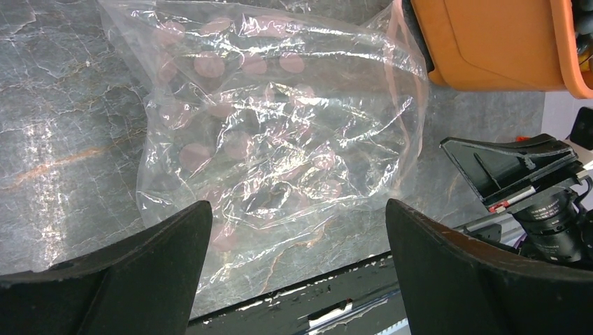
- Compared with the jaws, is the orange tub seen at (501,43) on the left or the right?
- right
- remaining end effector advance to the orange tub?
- 219 mm
